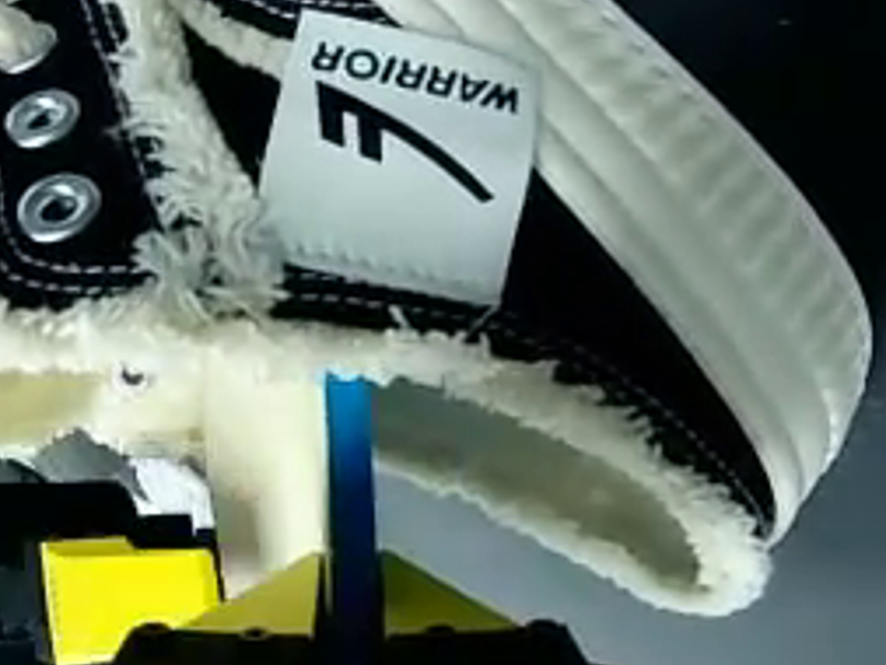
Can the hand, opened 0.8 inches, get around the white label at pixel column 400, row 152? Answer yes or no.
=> no
